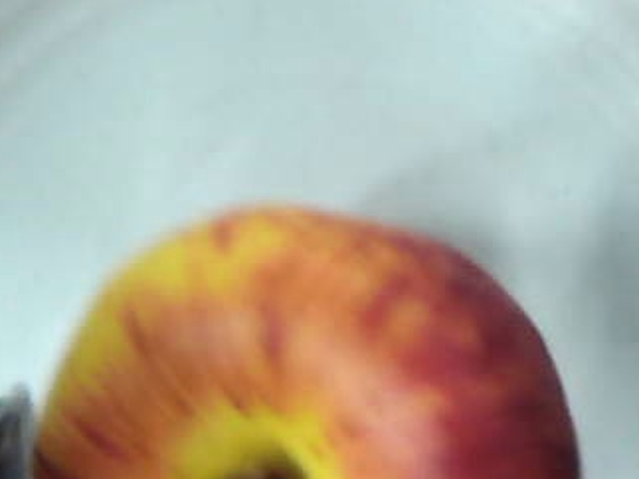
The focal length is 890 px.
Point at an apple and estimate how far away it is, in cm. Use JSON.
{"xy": [305, 458], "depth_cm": 9.6}
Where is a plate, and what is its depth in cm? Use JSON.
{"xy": [394, 30], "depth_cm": 17.0}
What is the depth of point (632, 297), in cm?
15.9
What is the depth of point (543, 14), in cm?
16.0
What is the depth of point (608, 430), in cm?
15.5
